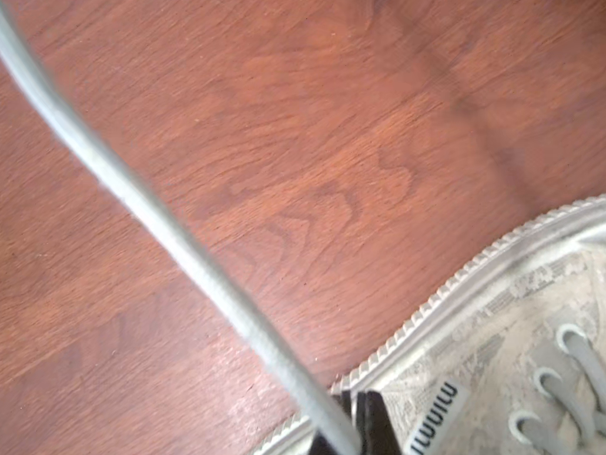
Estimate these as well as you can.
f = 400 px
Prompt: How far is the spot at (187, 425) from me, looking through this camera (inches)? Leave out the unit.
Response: 8.1

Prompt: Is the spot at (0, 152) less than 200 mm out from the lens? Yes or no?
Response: No

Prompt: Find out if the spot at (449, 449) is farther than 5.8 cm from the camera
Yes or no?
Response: Yes

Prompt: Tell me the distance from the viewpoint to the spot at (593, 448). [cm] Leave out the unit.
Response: 10.8

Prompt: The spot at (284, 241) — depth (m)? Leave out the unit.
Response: 0.201

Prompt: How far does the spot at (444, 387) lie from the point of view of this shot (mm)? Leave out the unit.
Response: 121

